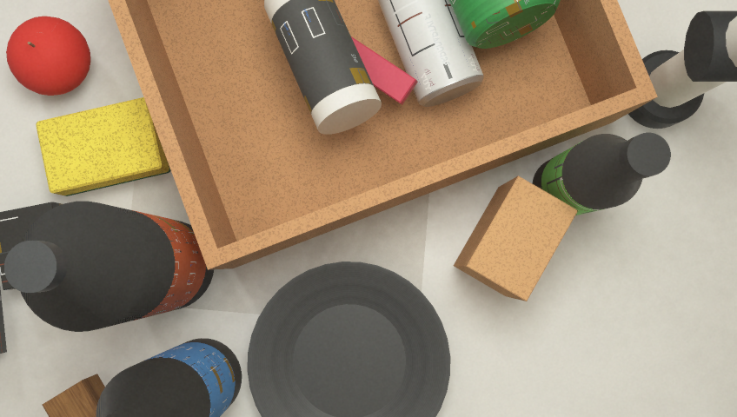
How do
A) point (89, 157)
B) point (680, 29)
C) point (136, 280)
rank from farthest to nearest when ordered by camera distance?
point (680, 29)
point (89, 157)
point (136, 280)

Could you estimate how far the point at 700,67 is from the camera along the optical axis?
0.591 meters

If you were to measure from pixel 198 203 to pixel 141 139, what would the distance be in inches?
5.08

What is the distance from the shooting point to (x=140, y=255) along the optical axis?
511 millimetres

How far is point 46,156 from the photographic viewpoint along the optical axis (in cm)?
71.7

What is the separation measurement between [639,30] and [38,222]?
585mm

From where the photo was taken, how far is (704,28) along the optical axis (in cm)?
58.5

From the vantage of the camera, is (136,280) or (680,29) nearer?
(136,280)

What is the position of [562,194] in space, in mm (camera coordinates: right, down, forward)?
(166, -12, 654)

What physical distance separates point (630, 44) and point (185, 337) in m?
0.487

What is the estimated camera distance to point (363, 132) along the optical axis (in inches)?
29.70

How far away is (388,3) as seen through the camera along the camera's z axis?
2.333 feet

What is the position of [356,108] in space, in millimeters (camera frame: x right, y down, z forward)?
(-10, -85, 652)

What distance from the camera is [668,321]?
2.447 ft

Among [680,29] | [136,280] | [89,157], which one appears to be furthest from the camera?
[680,29]

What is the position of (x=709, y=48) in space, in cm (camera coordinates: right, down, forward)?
(25.7, -12.1, 57.6)

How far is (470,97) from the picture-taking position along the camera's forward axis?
29.81 inches

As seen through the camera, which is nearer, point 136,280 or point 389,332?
point 136,280

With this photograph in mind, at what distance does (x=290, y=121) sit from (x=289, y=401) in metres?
0.271

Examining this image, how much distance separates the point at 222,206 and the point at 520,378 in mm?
333

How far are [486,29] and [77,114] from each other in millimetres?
385

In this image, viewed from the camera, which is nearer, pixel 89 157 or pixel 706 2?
pixel 89 157

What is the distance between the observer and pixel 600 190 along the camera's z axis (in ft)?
1.946
